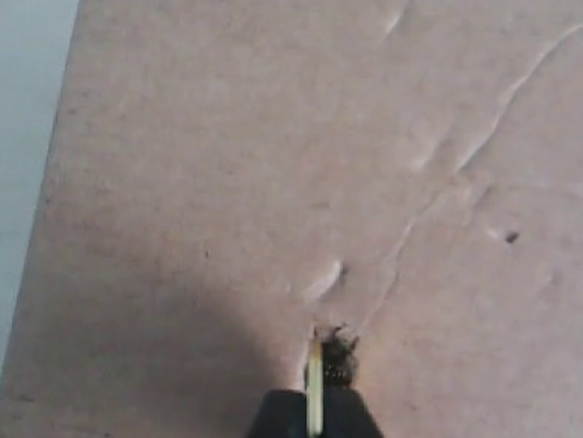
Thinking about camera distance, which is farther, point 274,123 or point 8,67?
point 8,67

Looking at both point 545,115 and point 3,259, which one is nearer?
point 545,115

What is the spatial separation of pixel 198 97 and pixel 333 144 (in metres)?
0.031

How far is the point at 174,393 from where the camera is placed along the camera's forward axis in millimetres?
148

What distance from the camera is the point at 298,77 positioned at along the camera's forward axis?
0.155 meters

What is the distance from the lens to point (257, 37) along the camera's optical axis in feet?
0.518

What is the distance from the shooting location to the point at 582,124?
14.5 cm

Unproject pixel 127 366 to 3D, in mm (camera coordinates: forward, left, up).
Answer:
(150, 33, -30)

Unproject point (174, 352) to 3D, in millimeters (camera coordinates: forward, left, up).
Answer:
(149, 23, -27)

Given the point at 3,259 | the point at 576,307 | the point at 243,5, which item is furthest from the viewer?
the point at 3,259

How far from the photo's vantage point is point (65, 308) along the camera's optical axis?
15.4cm

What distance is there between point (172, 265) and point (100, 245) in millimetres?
16

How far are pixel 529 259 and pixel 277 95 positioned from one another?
60mm

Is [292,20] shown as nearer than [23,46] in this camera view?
Yes

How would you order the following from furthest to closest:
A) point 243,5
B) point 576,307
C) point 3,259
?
1. point 3,259
2. point 243,5
3. point 576,307

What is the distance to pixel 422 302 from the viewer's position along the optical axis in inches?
5.63

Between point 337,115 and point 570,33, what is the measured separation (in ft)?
0.158

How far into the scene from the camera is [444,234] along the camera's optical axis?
145 mm

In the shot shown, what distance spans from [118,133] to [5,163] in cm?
14.1

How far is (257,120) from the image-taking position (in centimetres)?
15.5

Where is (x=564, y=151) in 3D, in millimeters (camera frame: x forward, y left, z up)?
(144, -53, 13)

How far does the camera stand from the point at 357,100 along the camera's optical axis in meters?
0.152
